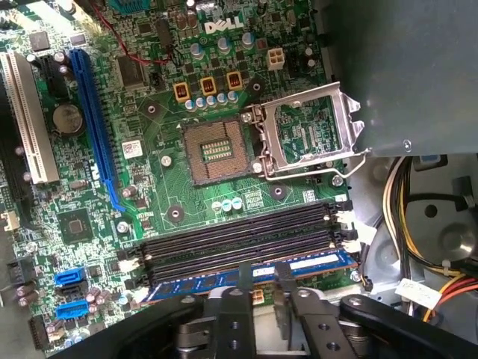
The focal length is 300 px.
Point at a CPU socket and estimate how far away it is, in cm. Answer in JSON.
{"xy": [216, 149], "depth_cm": 20.9}
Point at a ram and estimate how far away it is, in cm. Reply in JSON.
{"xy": [313, 262], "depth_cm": 18.2}
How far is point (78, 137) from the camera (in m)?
0.206
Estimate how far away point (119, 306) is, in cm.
21.5
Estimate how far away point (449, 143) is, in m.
0.117
